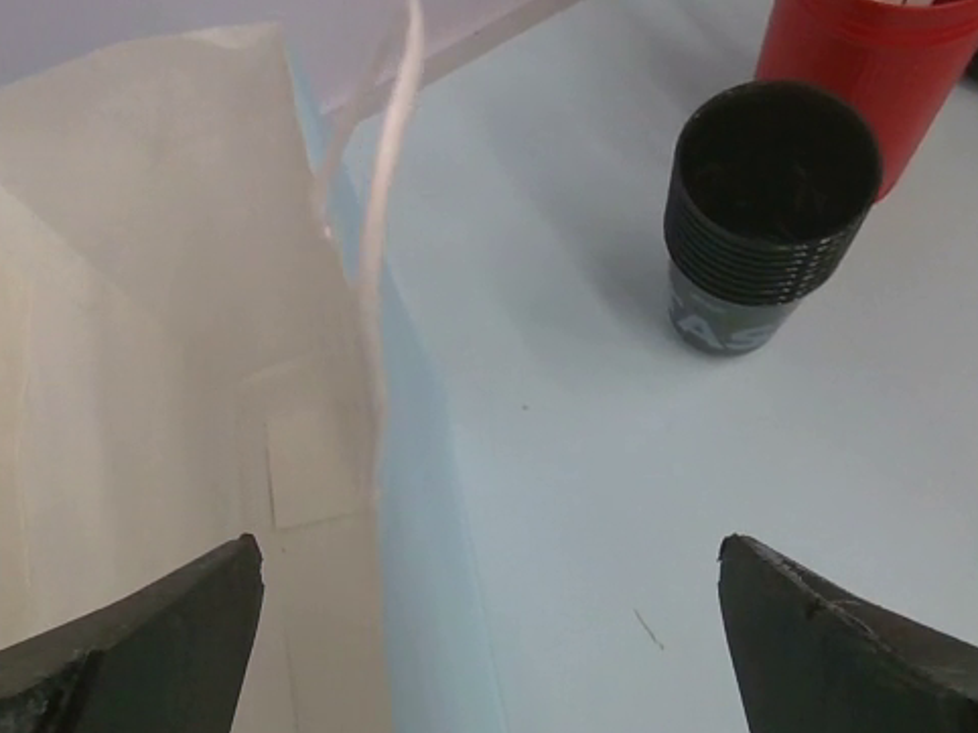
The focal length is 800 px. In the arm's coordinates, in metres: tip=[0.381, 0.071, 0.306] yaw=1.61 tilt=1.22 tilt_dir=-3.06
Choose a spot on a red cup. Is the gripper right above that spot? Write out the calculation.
Red cup: at (887, 57)
Where the gripper would land: (559, 678)
Gap right in the picture ≈ 0.171 m
Gap up in the picture ≈ 0.272 m
Picture right, in the arm's axes = (cos(yaw), sin(yaw)) = (cos(1.61), sin(1.61)) = (-0.039, 0.999)
Picture up, in the arm's axes = (-sin(yaw), cos(yaw)) = (-0.999, -0.039)
Move = gap right · picture right + gap up · picture up = 0.171 · (-0.039, 0.999) + 0.272 · (-0.999, -0.039) = (-0.278, 0.160) m
Target = tip + move = (0.381, 0.071) + (-0.278, 0.160) = (0.103, 0.231) m
Distance to move = √((-0.278)² + 0.160²) = 0.321 m
Lined up (within 0.02 m)? 0.321 ≥ 0.02, so no
